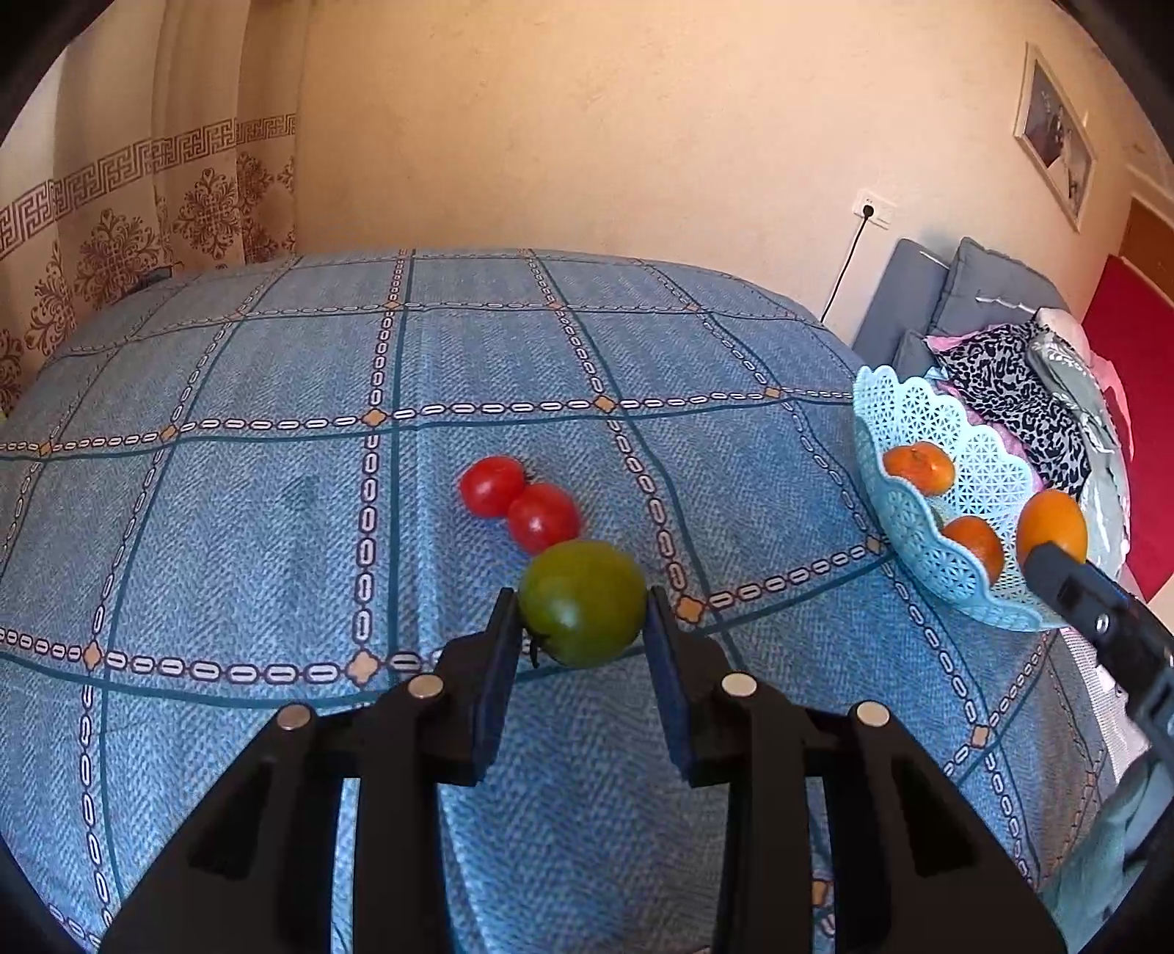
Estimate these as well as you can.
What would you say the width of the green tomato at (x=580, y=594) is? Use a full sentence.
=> The green tomato at (x=580, y=594) has a width of 3.2 centimeters.
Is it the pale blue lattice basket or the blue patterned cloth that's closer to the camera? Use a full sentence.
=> Checking the pale blue lattice basket against the blue patterned cloth, the one with less depth is the blue patterned cloth.
